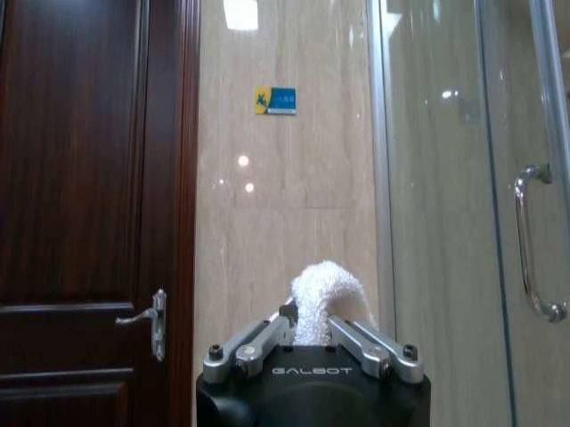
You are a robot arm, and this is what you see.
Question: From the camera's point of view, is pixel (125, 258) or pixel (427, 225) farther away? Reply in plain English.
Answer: The more distant is pixel (125, 258).

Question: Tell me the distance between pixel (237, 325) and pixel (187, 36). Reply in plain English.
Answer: They're about 619 mm apart.

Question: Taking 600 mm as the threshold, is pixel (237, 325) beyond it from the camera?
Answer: Yep

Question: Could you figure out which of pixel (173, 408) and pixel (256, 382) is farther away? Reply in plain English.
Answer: Pixel (173, 408) is more distant.

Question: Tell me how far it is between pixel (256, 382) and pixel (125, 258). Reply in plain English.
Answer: approx 858 mm

